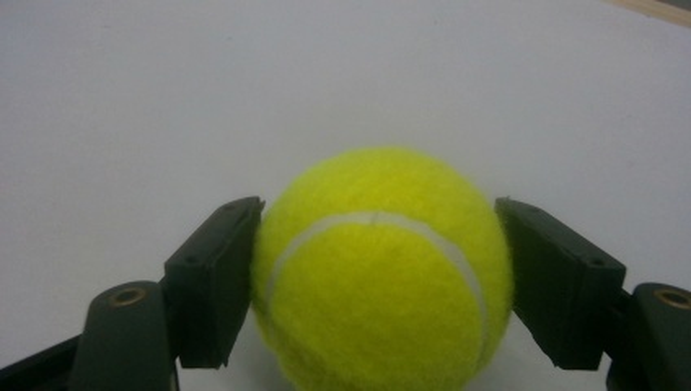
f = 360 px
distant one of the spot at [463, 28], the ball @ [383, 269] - the spot at [463, 28]
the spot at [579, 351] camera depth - 2.7 inches
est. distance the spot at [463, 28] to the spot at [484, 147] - 4.4 inches
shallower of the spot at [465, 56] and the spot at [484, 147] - the spot at [484, 147]
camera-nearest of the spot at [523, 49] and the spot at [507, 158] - the spot at [507, 158]
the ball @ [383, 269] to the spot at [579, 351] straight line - 1.7 inches
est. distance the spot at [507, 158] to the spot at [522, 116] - 1.4 inches
